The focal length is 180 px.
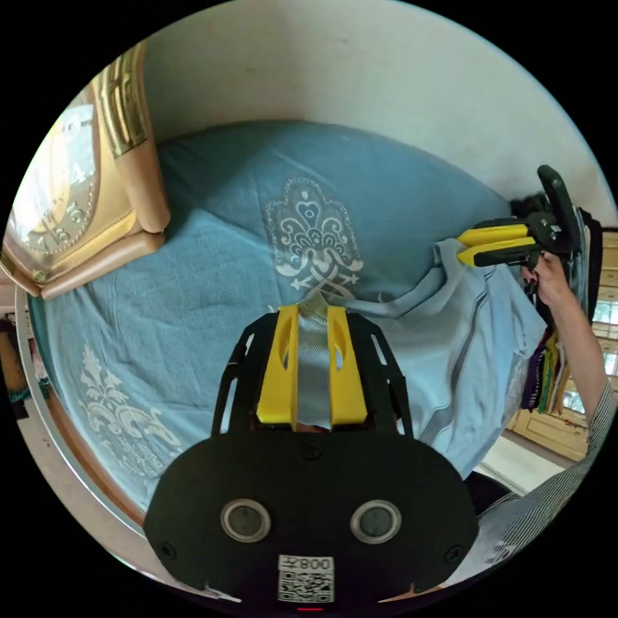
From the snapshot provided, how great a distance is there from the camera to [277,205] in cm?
17.3

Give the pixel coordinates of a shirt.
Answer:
[452,347]

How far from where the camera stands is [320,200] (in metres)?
0.183

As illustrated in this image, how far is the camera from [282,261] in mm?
182

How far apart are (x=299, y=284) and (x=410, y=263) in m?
0.156

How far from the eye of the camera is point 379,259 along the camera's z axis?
0.684 ft

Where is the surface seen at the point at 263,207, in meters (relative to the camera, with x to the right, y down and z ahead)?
(-0.050, -0.113, 0.169)

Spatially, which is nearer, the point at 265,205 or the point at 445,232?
the point at 265,205

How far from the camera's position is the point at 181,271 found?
15.9cm

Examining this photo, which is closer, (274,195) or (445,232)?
(274,195)

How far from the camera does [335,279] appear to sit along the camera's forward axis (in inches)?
7.77

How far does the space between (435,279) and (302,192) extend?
211mm

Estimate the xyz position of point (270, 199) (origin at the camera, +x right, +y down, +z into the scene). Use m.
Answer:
(-0.044, -0.123, 0.170)

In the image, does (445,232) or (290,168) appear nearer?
(290,168)

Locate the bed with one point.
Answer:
(212, 258)

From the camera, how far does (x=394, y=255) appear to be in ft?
0.700

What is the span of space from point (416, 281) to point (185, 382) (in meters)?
0.322

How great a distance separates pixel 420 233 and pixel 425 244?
1.9 centimetres

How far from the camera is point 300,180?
0.575ft
